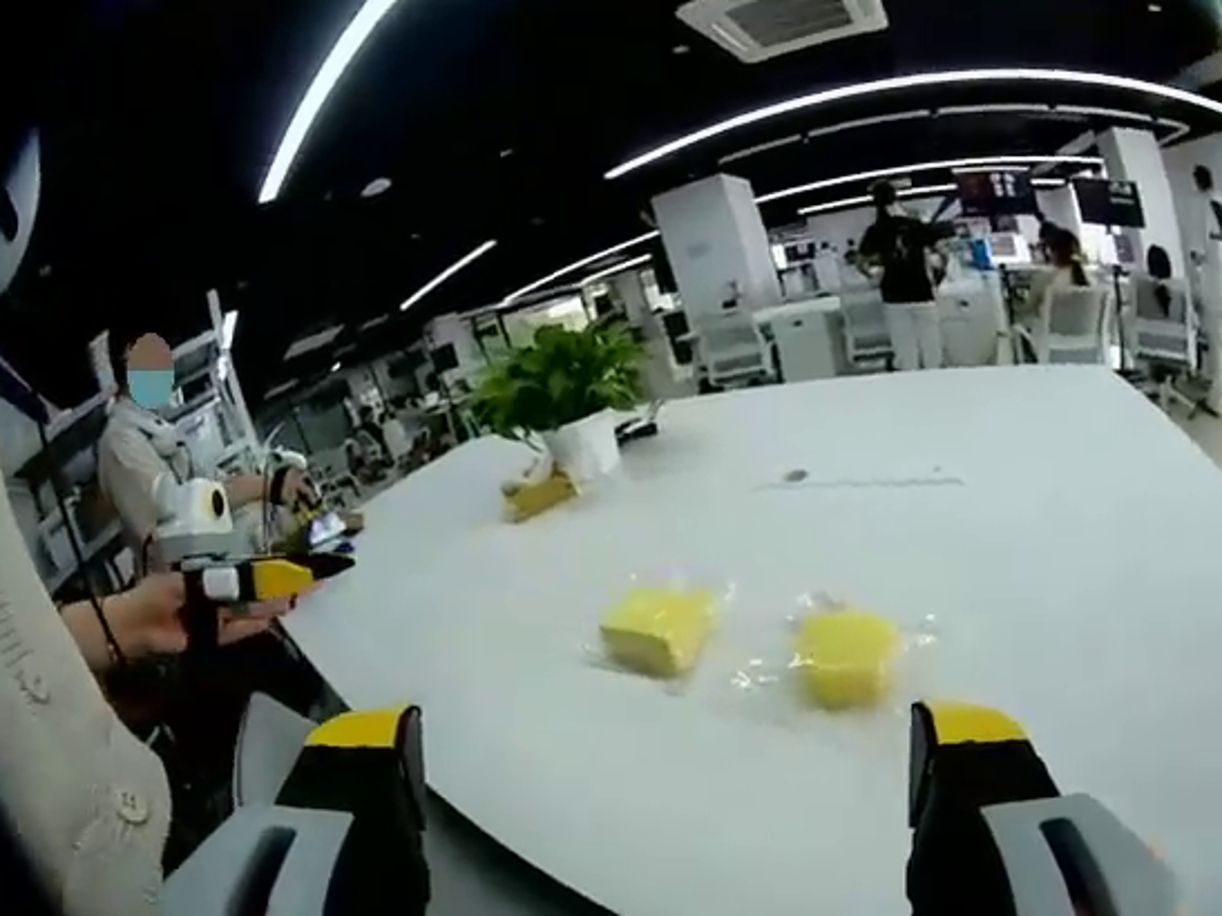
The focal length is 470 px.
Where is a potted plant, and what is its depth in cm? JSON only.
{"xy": [561, 389], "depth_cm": 83.8}
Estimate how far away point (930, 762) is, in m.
0.072
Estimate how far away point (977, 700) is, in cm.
26.5
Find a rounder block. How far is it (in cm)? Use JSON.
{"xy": [847, 655], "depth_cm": 31.2}
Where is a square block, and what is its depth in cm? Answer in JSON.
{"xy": [662, 628], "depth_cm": 40.0}
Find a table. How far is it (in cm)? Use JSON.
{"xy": [1064, 535], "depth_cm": 36.4}
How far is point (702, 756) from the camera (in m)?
0.313
